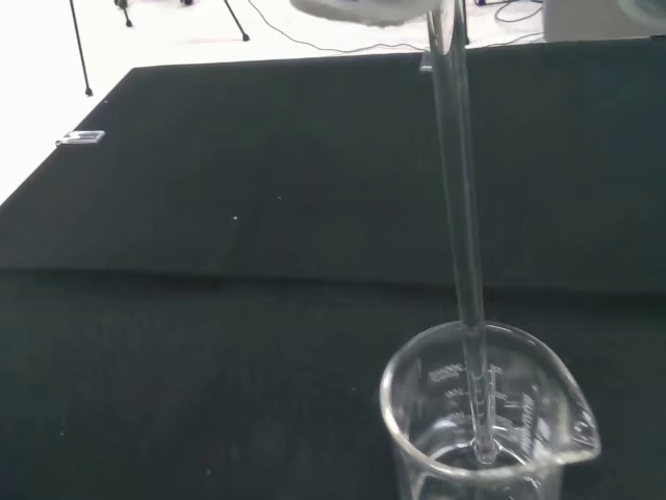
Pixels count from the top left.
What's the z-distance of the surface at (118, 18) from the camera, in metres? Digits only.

2.980

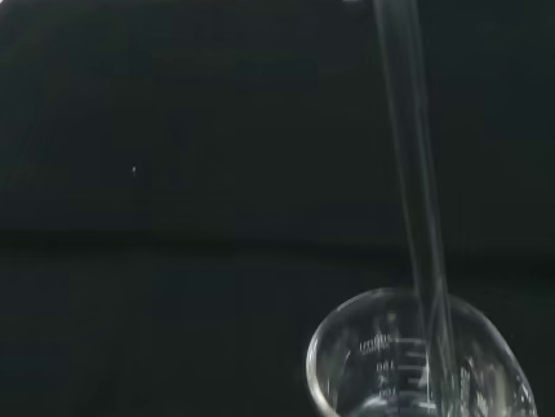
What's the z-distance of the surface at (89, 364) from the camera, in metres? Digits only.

0.407

